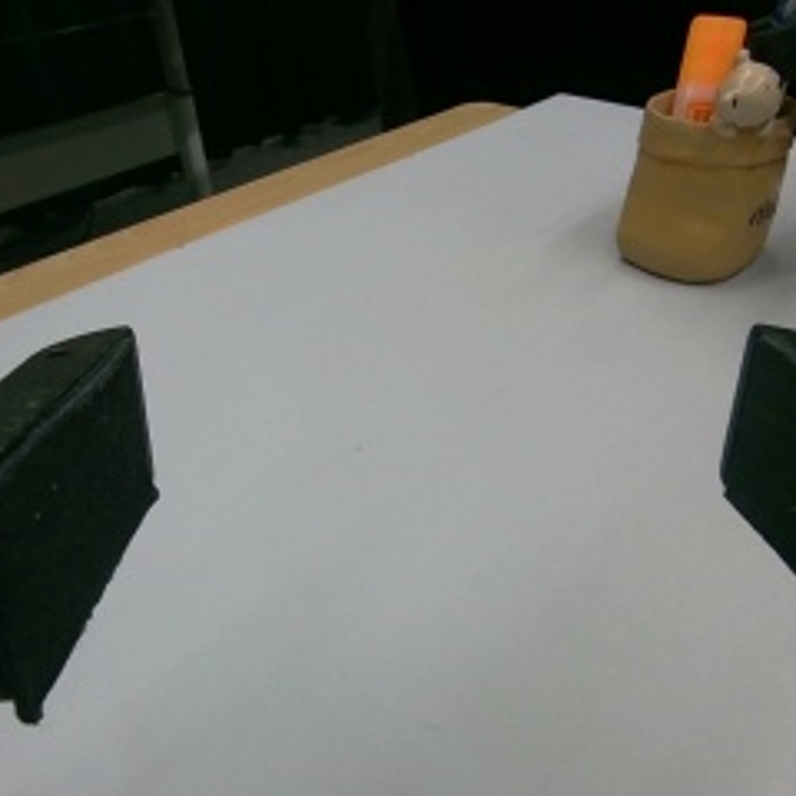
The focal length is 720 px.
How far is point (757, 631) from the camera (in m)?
0.207
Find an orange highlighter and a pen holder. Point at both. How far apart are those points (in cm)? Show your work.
Orange highlighter: at (718, 31), depth ≈ 35.7 cm
Pen holder: at (708, 174), depth ≈ 33.6 cm
Gap across the image ≈ 7.9 cm
Depth gap = 35.7 - 33.6 = 2.1 cm
Total distance = √(gap across the image² + depth gap²) = √(7.9² + 2.1²) = 8.2 cm
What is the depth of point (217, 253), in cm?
42.6
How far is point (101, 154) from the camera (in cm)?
174.9
